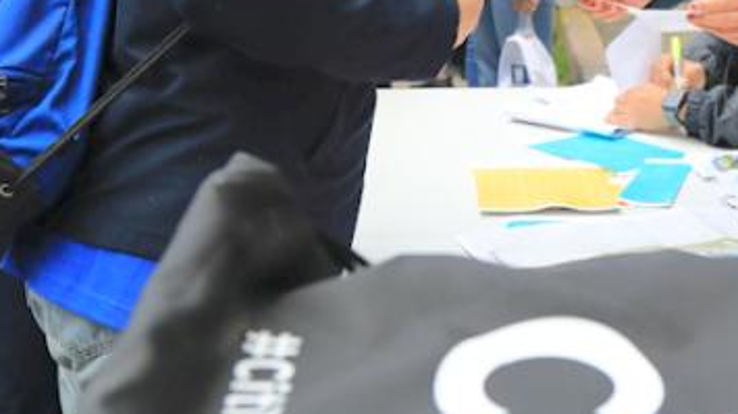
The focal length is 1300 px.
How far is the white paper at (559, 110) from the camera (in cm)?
302.3
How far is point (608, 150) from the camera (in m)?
2.658
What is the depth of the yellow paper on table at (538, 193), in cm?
237.7
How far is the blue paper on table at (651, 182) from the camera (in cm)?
239.3
